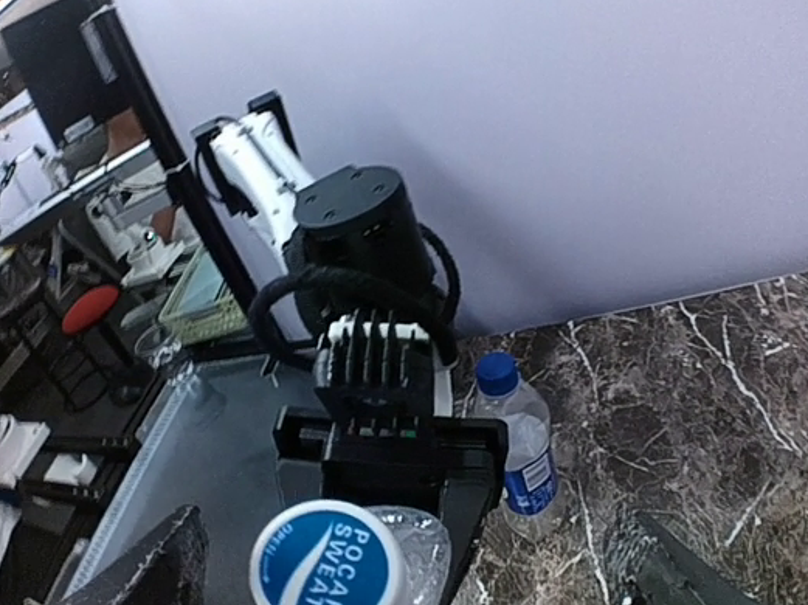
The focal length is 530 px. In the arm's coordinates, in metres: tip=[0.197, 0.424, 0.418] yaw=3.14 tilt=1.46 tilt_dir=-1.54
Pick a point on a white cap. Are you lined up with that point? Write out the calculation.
White cap: pixel (328, 574)
Going straight down, the gripper lands at: (406, 538)
Offset right in the image: about -0.014 m
Offset up in the image: about -0.008 m
Image right, in the arm's axes = (cos(yaw), sin(yaw)) = (cos(3.14), sin(3.14)) = (-1.000, 0.002)
Image up, in the arm's axes = (-sin(yaw), cos(yaw)) = (-0.002, -1.000)
Move = offset right * image right + offset up * image up = -0.014 * (-1.000, 0.002) + (-0.008) * (-0.002, -1.000) = (0.014, 0.008) m
Goal = tip + move = (0.197, 0.424) + (0.014, 0.008) = (0.211, 0.432) m
Length of the move = sqrt(0.014^2 + 0.008^2) = 0.016 m
Lined up (within 0.02 m)? 0.016 < 0.02, so yes
